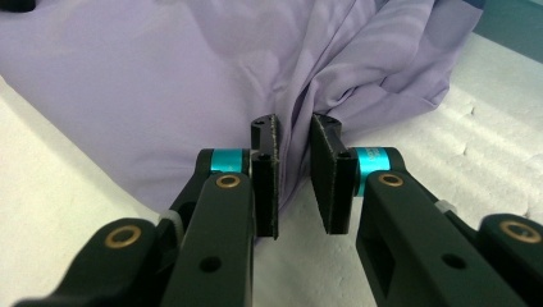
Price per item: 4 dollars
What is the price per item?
4 dollars
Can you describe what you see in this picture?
A black two-fingered gripper is positioned around a bunched-up part of a piece of fabric lying on a pale surface.
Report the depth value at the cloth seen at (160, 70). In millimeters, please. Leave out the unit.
127
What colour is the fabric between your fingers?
The fabric is light purple.
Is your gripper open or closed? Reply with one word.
Open
